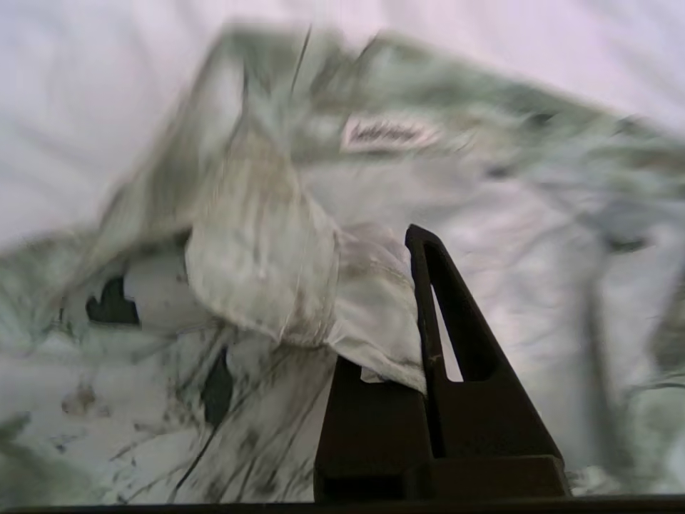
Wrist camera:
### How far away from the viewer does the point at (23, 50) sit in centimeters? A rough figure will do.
19

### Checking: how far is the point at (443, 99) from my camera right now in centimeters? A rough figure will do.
24

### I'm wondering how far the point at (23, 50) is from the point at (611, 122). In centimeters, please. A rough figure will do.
30

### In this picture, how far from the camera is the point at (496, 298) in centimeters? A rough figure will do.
25

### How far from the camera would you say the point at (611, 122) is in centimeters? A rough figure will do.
27

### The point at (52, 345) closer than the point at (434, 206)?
Yes.

